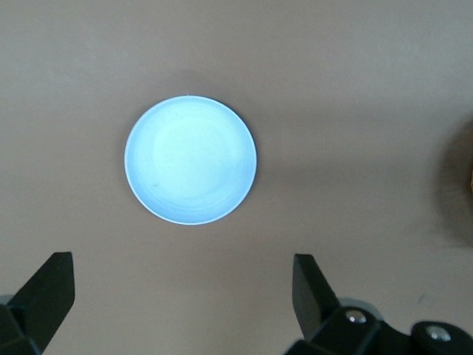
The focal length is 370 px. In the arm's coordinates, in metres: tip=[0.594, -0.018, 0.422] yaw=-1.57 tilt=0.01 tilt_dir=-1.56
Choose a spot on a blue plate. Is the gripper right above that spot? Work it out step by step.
Blue plate: pixel (190, 160)
Spot straight below the gripper: (197, 151)
Gap right in the image: about -0.011 m
Gap up in the image: about -0.015 m
Image right, in the arm's axes = (cos(yaw), sin(yaw)) = (cos(-1.57), sin(-1.57)) = (0.001, -1.000)
Image up, in the arm's axes = (-sin(yaw), cos(yaw)) = (1.000, 0.001)
Move = gap right * image right + gap up * image up = -0.011 * (0.001, -1.000) + (-0.015) * (1.000, 0.001) = (-0.015, 0.011) m
Target = tip + move = (0.594, -0.018) + (-0.015, 0.011) = (0.579, -0.007) m
Distance to move = sqrt((-0.015)^2 + 0.011^2) = 0.019 m
Lined up (within 0.02 m)? 0.019 < 0.02, so yes
